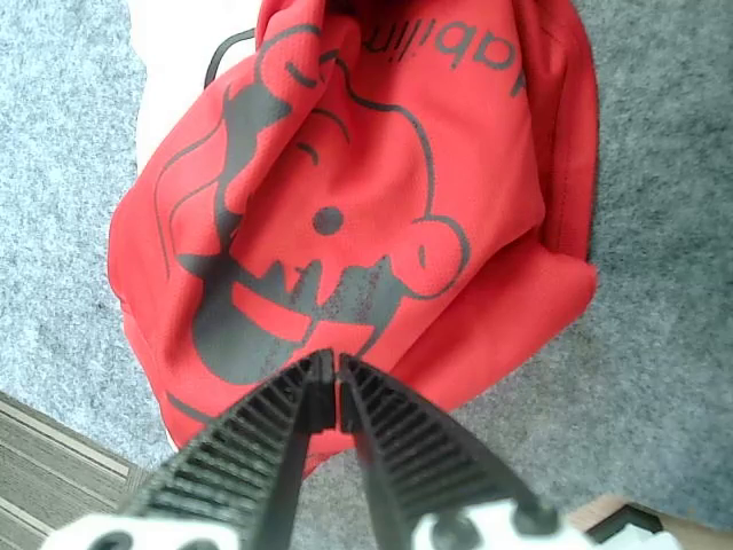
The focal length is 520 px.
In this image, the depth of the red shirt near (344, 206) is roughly 6.4 inches.
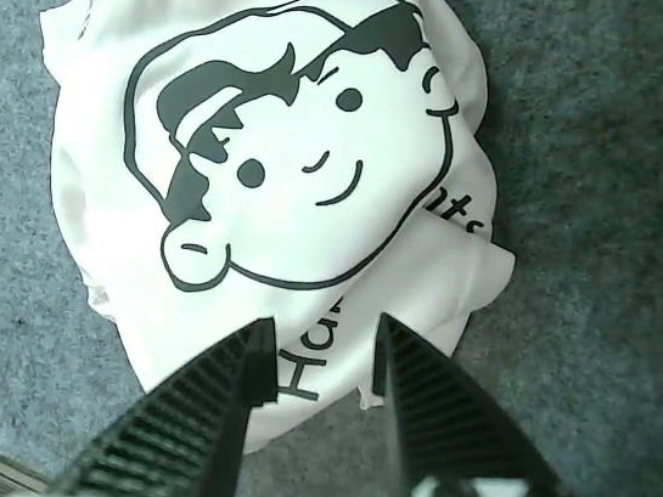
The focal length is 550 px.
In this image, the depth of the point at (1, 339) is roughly 11.9 inches.
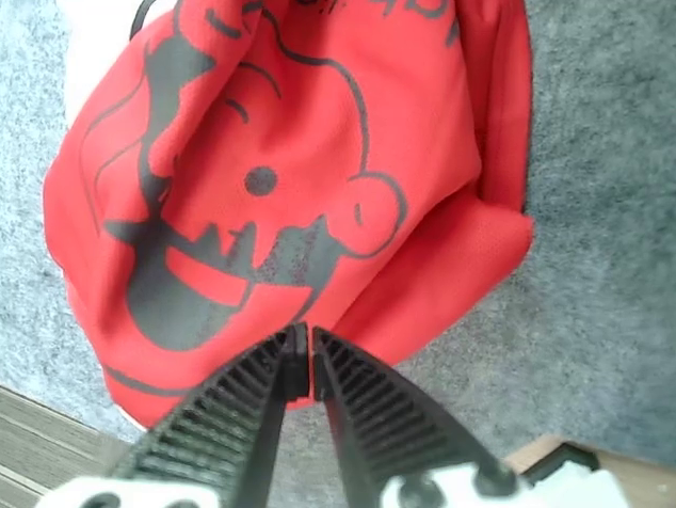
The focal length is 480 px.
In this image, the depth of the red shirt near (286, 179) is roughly 5.9 inches.
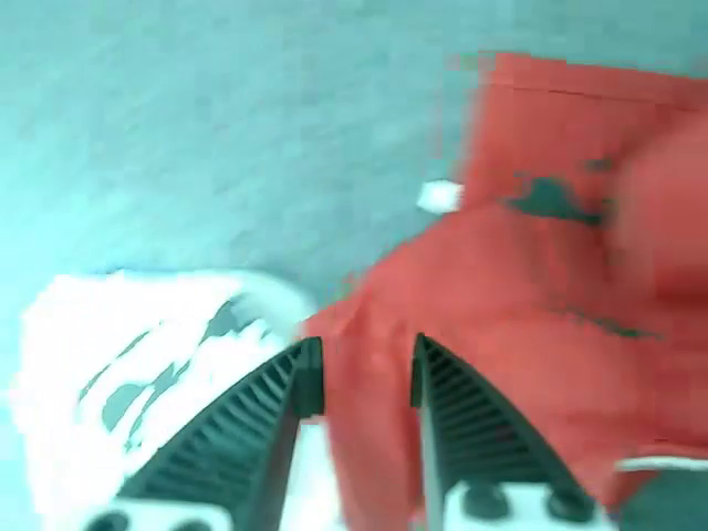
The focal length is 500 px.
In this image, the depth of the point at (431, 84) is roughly 11.1 inches.
